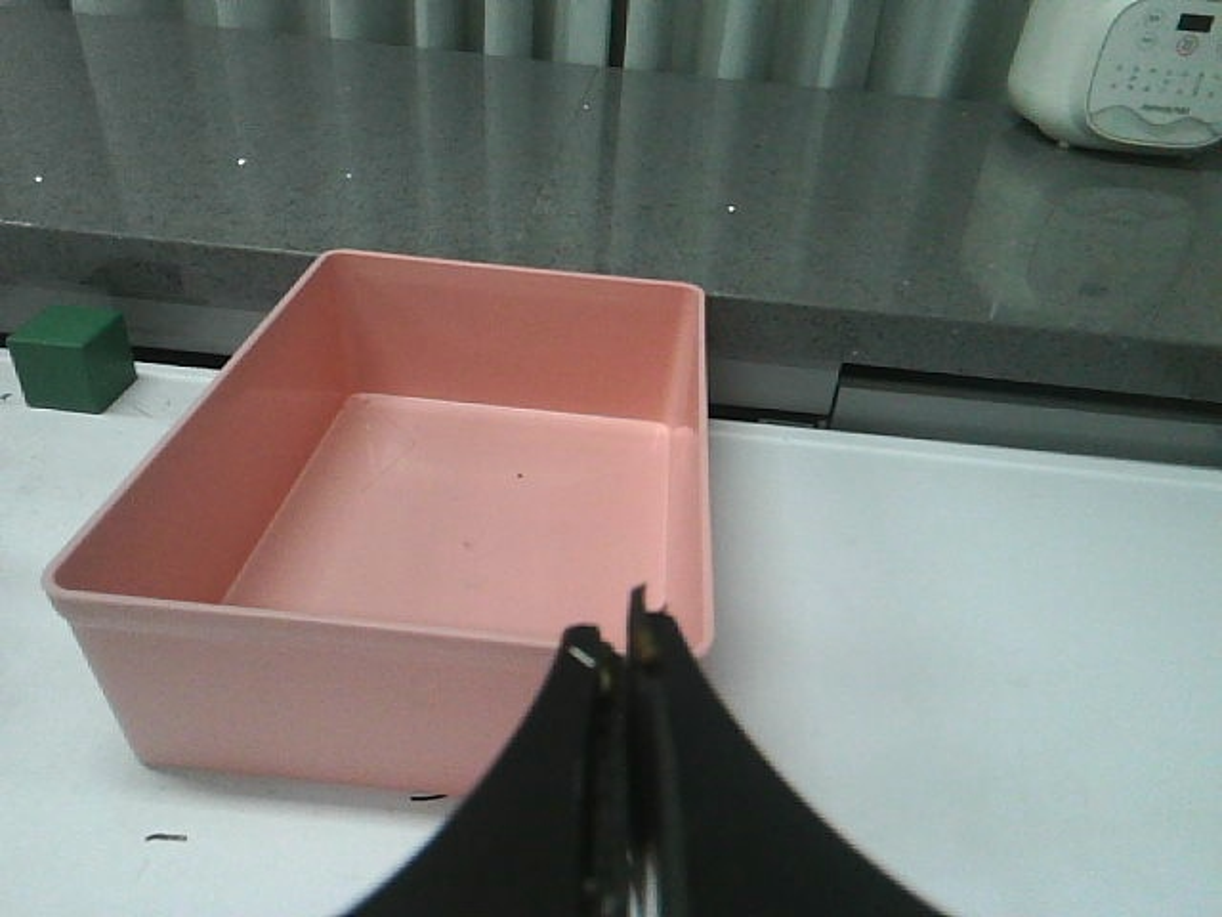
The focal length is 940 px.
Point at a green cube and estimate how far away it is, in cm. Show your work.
Pixel: (73, 363)
Endpoints: (71, 306), (71, 409)
Span in pixels = 409 - 306 = 103 px
Actual span ≈ 6.6 cm
Distance from the camera = focal length × actual span / span in pixels = 940 × 6.6 / 103 = 60.2 cm
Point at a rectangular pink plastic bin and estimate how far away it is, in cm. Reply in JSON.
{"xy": [443, 459], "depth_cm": 57.8}
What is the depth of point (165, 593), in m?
0.41
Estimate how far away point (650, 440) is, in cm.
61.3
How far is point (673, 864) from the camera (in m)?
0.07
